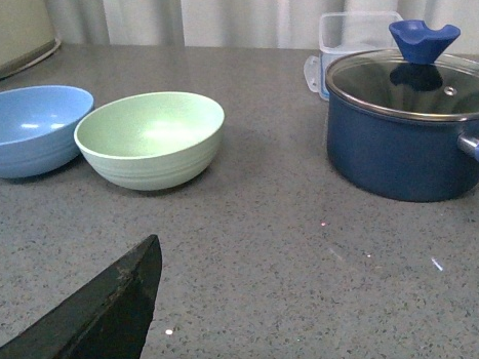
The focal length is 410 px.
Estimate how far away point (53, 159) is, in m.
0.389
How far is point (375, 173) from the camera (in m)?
0.368
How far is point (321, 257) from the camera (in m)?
0.313
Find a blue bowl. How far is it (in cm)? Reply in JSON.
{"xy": [15, 131], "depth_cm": 45.4}
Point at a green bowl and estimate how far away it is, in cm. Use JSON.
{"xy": [148, 142], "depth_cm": 44.2}
